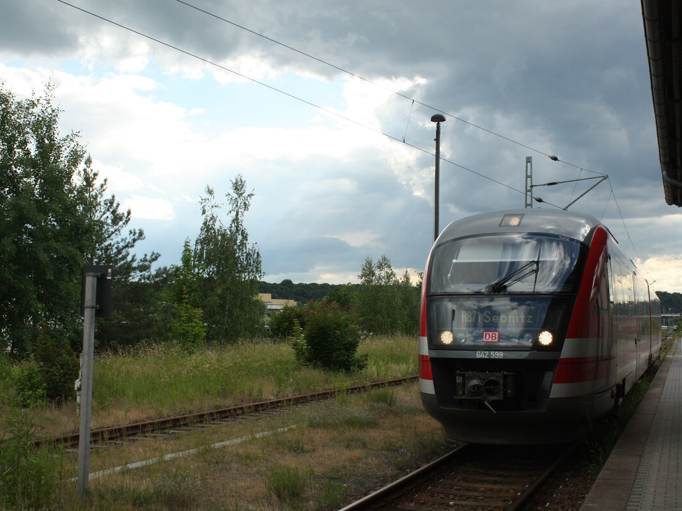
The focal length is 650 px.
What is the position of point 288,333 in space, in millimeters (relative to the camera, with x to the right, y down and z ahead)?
(-3276, 4833, 40212)

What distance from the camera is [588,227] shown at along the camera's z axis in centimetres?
893

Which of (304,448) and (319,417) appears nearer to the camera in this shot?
(304,448)

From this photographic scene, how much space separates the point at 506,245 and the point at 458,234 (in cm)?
79

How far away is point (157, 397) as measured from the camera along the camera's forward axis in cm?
1346

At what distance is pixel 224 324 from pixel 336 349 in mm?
17706

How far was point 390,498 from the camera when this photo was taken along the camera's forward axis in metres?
6.58

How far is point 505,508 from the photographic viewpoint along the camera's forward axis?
247 inches

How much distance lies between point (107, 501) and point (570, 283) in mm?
5731

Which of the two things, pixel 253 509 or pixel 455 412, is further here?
pixel 455 412

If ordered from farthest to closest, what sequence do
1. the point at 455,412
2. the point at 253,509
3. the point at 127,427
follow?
1. the point at 127,427
2. the point at 455,412
3. the point at 253,509

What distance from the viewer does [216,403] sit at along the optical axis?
13.4m

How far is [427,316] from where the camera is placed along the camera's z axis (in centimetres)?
848

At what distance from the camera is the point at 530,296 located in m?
7.95

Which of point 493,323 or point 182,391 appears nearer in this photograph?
point 493,323

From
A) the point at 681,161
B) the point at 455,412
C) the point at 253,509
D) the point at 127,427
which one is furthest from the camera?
the point at 681,161

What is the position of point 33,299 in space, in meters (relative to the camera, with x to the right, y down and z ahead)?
(-13.28, 1.92, 27.93)

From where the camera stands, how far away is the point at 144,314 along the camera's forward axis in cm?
4201

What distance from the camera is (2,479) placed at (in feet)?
19.5

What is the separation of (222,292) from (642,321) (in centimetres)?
2399

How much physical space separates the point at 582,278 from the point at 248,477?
4.70 m

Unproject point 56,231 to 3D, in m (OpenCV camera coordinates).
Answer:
(-12.88, -1.08, 29.29)

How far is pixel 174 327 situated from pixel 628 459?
2537 centimetres
